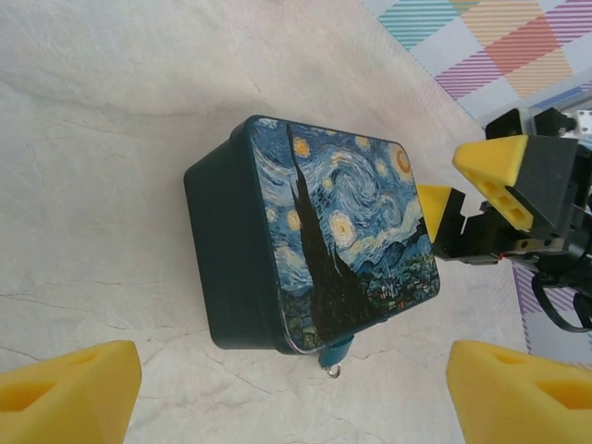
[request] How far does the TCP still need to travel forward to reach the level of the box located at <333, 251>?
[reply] approx. 0.115 metres
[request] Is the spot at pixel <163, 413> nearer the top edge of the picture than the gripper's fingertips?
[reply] no
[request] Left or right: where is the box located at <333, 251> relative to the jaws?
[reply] right
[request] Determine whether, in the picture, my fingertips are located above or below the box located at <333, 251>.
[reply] below
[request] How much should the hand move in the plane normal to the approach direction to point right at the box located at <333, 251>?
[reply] right 0.024 metres, down 0.035 metres
